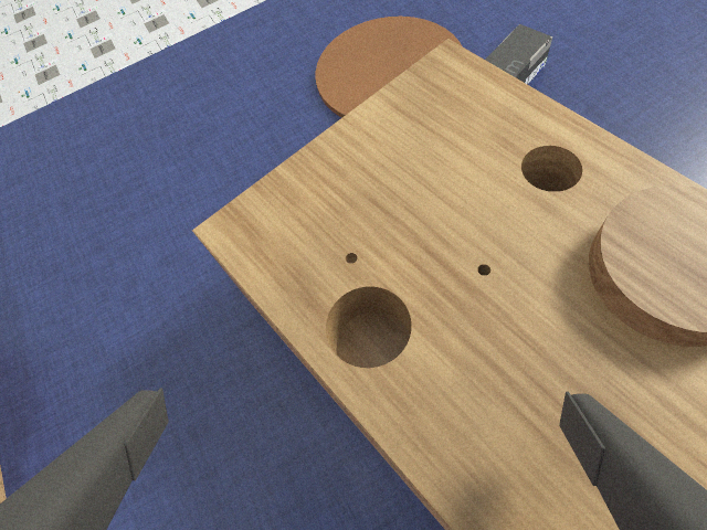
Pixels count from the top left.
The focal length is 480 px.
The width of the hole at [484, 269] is 0.4 cm.
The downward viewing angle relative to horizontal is 62 degrees.
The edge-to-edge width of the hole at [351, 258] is 0.4 cm.
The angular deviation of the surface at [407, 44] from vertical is 90 degrees.
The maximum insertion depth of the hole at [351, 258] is 0.3 cm.
